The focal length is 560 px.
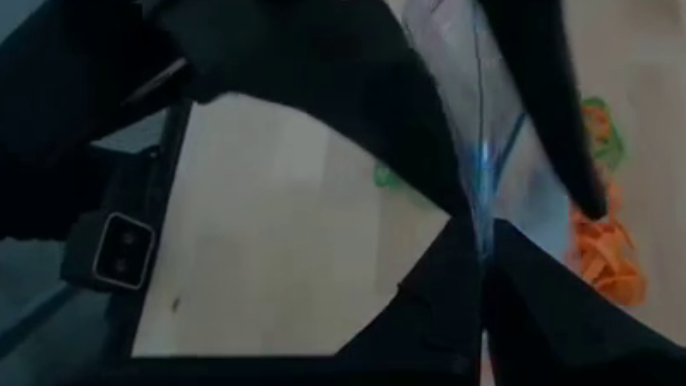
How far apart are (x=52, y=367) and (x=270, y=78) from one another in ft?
4.166

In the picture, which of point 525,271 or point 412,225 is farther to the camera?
point 412,225

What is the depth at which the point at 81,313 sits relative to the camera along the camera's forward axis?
1232mm

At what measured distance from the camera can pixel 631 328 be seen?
6.1 centimetres

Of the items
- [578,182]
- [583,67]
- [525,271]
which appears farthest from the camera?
[583,67]

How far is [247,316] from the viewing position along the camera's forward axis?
1.246 feet

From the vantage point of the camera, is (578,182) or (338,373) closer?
(338,373)

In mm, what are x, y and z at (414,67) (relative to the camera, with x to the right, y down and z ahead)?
(18, -31, 135)

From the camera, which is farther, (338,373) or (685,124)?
(685,124)

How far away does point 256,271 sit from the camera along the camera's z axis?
0.390 metres

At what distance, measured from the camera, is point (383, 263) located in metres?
0.365

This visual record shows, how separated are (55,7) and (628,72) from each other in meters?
0.352

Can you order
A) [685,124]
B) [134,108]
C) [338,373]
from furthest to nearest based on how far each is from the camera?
[685,124], [134,108], [338,373]

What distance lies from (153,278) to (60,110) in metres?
0.298

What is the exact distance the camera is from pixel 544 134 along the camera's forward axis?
11.3 cm

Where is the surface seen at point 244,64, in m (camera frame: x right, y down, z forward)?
(-0.021, -0.028, 0.121)

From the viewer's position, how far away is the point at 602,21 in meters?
0.380

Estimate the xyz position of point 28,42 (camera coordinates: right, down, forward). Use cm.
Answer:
(-6.8, -3.3, 12.9)

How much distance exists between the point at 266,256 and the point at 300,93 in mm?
280

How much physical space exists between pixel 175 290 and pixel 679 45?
388 mm

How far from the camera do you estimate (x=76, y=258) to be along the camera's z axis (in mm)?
371

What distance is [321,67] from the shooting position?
0.119m
